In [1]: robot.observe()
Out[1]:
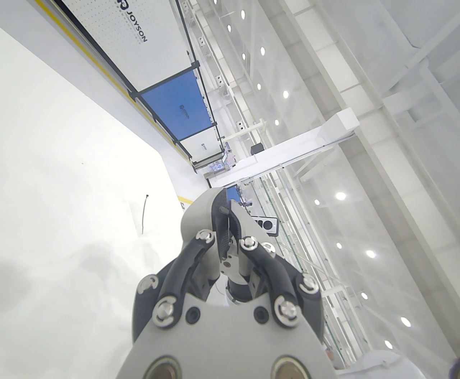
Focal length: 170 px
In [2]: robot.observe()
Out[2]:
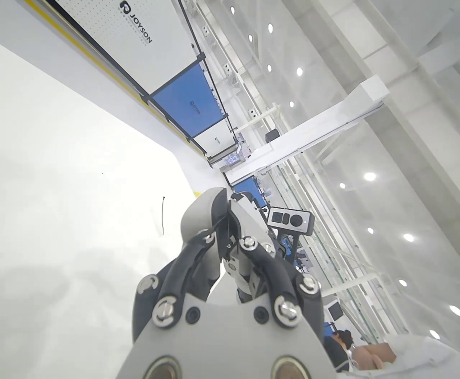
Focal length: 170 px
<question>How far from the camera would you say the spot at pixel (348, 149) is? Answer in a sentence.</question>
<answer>The spot at pixel (348, 149) is at a depth of 3.10 metres.</answer>
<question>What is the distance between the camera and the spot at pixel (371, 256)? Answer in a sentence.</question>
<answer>Judging by eye, the spot at pixel (371, 256) is 3.80 metres from the camera.</answer>
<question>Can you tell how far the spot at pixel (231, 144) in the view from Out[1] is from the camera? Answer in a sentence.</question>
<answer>The spot at pixel (231, 144) in the view from Out[1] appears at a camera distance of 4.99 metres.</answer>
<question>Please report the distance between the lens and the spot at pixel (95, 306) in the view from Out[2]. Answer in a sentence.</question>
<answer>The depth of the spot at pixel (95, 306) in the view from Out[2] is 0.22 metres.</answer>
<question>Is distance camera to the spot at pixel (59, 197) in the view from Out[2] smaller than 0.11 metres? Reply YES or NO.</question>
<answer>NO</answer>
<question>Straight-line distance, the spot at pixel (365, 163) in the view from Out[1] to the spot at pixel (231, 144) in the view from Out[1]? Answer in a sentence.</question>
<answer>Taking depth into account, the spot at pixel (365, 163) in the view from Out[1] and the spot at pixel (231, 144) in the view from Out[1] are 3.34 metres apart.</answer>
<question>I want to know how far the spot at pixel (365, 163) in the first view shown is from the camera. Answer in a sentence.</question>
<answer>The distance from the camera to the spot at pixel (365, 163) in the first view shown comes out to 2.51 metres.</answer>
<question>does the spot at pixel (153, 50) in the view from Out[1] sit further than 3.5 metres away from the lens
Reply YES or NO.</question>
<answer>NO</answer>
